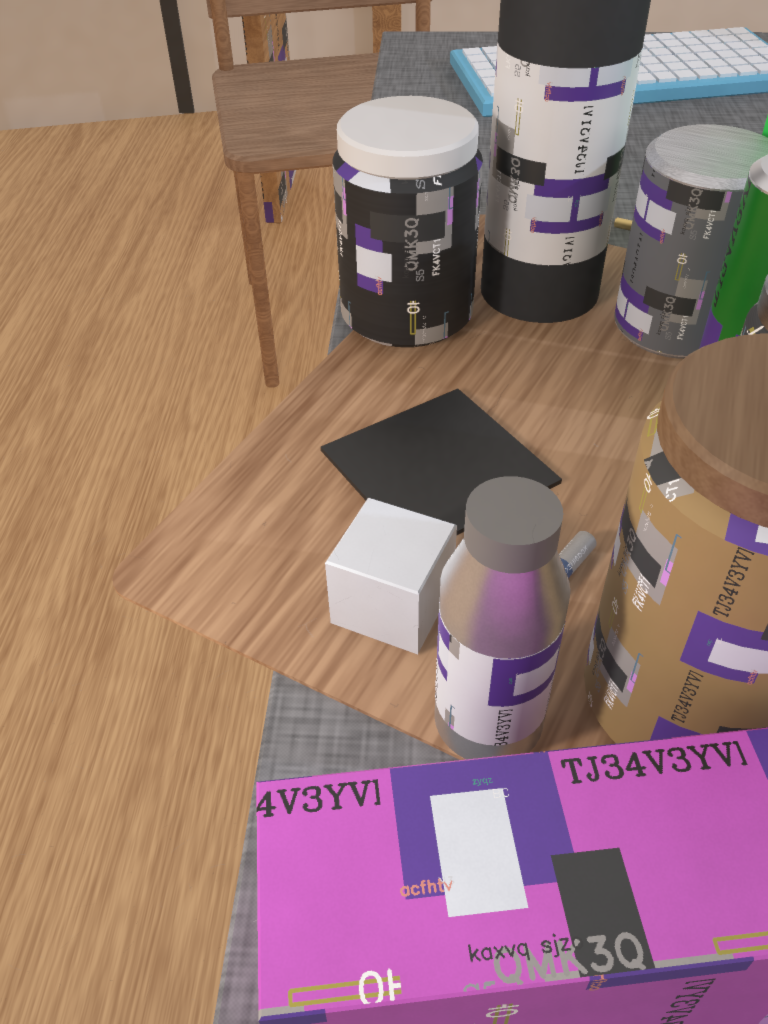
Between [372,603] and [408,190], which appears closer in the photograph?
[372,603]

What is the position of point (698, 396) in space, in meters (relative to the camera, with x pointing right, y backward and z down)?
(0.093, -0.266, -0.034)

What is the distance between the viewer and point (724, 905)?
244mm

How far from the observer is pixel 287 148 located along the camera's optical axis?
1455 mm

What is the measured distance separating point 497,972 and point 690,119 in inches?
29.36

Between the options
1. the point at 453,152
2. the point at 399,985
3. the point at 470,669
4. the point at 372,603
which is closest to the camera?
the point at 399,985

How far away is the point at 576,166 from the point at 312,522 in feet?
0.793

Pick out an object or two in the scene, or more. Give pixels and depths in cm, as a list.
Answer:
- can [682, 234]: 47.6 cm
- block [389, 574]: 36.3 cm

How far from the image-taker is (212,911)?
3.486 feet

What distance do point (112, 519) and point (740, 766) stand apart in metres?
1.369

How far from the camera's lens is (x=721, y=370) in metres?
0.275

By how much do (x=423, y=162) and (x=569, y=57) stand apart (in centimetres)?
8.7

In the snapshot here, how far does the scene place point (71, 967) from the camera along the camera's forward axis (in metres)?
1.021

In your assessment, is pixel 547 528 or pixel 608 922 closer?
pixel 608 922

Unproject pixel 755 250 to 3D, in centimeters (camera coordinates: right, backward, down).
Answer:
(17.2, -41.7, -12.1)

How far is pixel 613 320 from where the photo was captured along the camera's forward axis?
560 mm

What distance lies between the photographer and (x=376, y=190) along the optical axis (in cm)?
47.0

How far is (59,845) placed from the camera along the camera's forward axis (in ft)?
3.680
